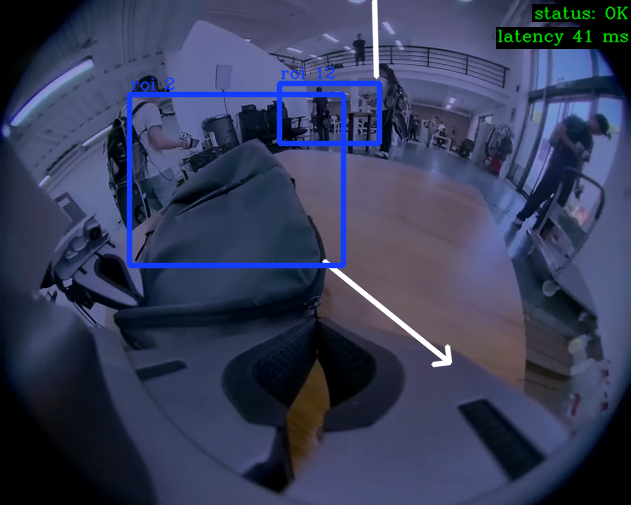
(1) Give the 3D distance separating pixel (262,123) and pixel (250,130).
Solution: 346 millimeters.
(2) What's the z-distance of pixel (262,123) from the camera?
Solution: 2511 millimeters.
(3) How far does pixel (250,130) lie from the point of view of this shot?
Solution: 2389 millimeters.
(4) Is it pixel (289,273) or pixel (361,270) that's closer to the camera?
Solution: Pixel (289,273).
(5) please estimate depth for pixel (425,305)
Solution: 149 millimeters.
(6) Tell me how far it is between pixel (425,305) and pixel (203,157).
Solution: 1815 millimeters.
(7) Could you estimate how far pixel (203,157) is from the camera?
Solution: 1095 millimeters.
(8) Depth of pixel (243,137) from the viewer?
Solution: 2525 millimeters.
